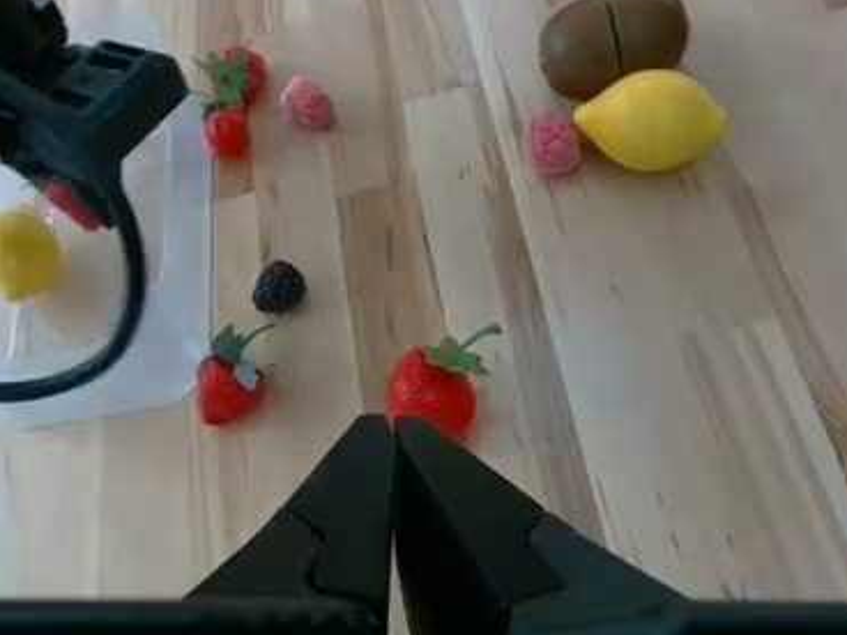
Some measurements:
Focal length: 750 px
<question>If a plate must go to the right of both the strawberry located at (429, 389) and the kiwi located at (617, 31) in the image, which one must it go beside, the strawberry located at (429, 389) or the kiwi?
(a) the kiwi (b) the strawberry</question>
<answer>a</answer>
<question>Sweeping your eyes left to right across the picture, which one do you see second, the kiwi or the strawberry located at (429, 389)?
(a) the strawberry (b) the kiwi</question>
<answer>b</answer>
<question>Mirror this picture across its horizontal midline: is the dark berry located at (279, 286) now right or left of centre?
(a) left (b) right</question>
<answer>a</answer>
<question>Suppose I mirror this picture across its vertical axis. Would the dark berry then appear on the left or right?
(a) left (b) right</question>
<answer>b</answer>
